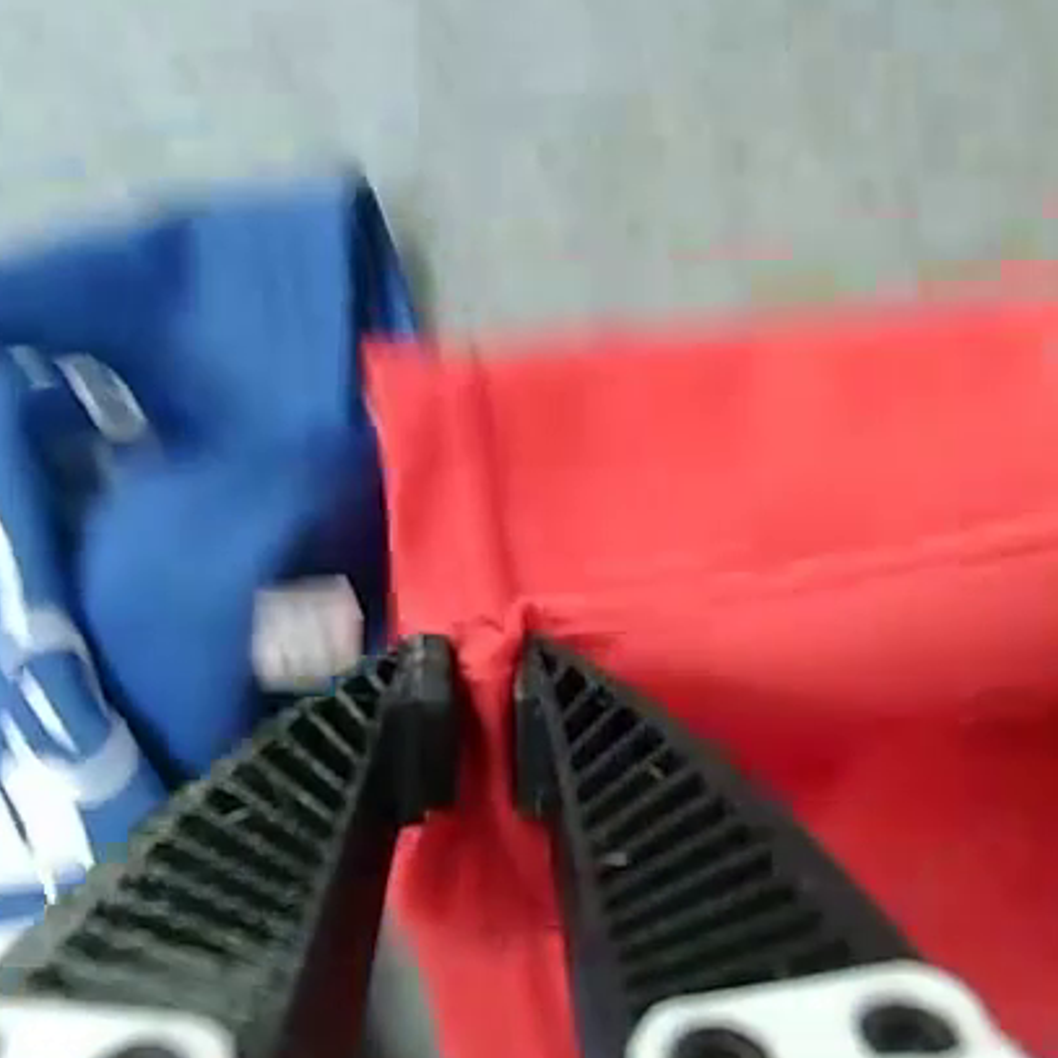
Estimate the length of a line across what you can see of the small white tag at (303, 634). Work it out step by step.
Actual span ≈ 1.7 cm
Edges: (253, 634), (362, 634)
Span in pixels = 362 − 253 = 109 px
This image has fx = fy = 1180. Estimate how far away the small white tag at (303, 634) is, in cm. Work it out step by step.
Distance = focal length × actual span ÷ span in pixels = 1180 × 1.7 ÷ 109 = 18.4 cm
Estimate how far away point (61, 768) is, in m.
0.185
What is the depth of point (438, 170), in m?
0.256
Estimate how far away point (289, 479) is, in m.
0.190
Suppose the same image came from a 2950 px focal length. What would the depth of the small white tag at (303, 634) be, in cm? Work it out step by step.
Distance = focal length × actual span ÷ span in pixels = 2950 × 1.7 ÷ 109 = 46.0 cm
